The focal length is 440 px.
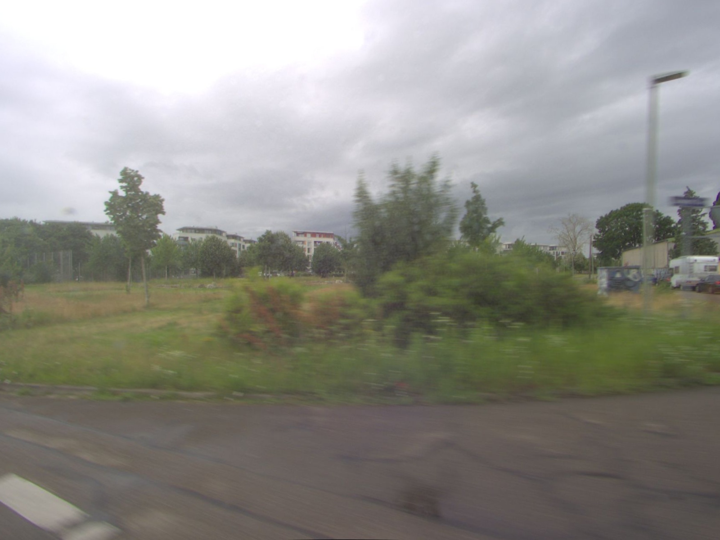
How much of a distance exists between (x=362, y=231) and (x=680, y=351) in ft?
21.5

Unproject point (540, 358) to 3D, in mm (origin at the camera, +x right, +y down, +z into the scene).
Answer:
(2702, 1279, 6736)

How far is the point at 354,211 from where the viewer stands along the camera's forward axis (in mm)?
10857

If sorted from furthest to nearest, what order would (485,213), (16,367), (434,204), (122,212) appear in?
(485,213), (122,212), (434,204), (16,367)

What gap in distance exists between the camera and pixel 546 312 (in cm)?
800

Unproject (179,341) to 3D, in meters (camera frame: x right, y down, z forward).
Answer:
(-3.57, 1.36, 8.60)

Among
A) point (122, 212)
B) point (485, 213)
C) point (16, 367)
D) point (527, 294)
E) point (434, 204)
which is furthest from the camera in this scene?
point (485, 213)

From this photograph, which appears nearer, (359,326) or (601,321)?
(359,326)

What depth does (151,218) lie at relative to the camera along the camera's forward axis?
18305 millimetres

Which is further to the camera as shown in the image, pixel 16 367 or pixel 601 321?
pixel 601 321

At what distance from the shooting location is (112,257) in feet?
253

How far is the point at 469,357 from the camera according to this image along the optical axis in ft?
23.1

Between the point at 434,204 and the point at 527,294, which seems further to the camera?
the point at 434,204

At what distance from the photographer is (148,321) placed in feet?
38.5

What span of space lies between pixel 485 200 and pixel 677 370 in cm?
2314

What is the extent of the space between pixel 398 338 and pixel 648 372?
3.73 metres

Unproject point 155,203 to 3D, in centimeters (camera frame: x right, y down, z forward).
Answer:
(-899, -280, 1909)

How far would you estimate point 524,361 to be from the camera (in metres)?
6.31

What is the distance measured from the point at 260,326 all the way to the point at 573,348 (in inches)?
192

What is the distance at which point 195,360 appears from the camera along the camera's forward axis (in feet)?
22.7

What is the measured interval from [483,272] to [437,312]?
157 centimetres

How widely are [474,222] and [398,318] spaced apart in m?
20.8

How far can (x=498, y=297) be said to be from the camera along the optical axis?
8.15 meters
